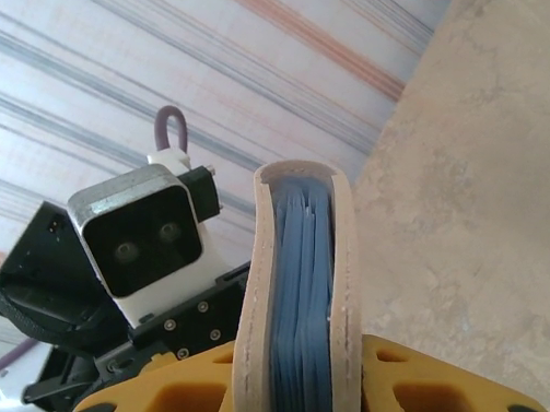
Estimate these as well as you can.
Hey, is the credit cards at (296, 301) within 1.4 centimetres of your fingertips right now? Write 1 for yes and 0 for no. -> 0
